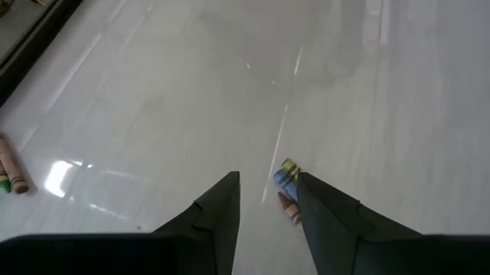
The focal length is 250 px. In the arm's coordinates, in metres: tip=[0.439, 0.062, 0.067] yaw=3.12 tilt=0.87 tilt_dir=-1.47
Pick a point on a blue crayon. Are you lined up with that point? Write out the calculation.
Blue crayon: pixel (285, 179)
Spot straight below the gripper: (277, 216)
Offset right in the image ≈ 0.008 m
Offset up in the image ≈ 0.023 m
Image right, in the arm's axes = (cos(yaw), sin(yaw)) = (cos(3.12), sin(3.12)) = (-1.000, 0.022)
Image up, in the arm's axes = (-sin(yaw), cos(yaw)) = (-0.022, -1.000)
Move = offset right × image right + offset up × image up = 0.008 × (-1.000, 0.022) + 0.023 × (-0.022, -1.000) = (-0.009, -0.023) m
New position = tip + move = (0.439, 0.062) + (-0.009, -0.023) = (0.430, 0.039) m
Length of the move = √((-0.009)² + (-0.023)²) = 0.025 m
Lined up (within 0.02 m)? 0.025 ≥ 0.02, so no
